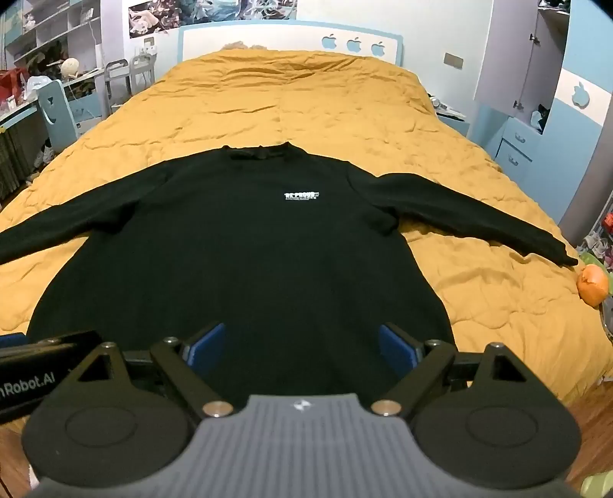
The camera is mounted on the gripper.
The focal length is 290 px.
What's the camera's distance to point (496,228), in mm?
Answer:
About 520 millimetres.
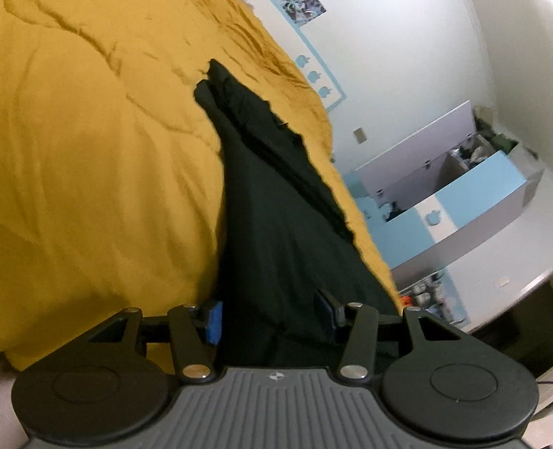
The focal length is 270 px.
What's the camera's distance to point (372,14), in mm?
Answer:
About 1723 millimetres.
